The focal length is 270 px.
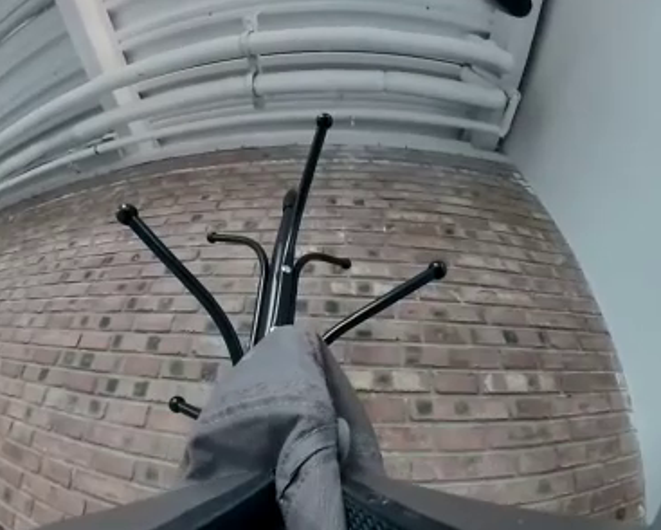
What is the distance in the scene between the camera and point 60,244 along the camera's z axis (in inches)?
32.59

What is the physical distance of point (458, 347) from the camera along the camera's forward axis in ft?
1.92

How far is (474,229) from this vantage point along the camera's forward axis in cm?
87.8

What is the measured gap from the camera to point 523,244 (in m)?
0.86

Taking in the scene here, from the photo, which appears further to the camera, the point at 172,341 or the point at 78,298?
the point at 78,298

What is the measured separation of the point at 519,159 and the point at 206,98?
1406mm

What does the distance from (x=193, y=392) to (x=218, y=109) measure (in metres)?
1.18

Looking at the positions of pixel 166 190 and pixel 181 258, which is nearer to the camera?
pixel 181 258

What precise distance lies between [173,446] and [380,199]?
0.93m

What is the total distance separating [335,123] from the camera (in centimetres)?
123.5

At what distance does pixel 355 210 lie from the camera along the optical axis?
90.3cm

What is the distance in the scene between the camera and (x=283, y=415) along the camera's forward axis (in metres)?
0.09

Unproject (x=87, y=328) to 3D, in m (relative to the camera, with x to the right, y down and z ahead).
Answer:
(-0.670, 0.138, 0.571)

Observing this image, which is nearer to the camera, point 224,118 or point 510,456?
point 510,456

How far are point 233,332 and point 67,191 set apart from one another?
5.424 ft

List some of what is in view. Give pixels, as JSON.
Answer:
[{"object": "grey cap", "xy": [307, 458]}]

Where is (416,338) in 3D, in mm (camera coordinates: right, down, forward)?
(199, 158, 595)

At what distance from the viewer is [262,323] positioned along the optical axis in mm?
300
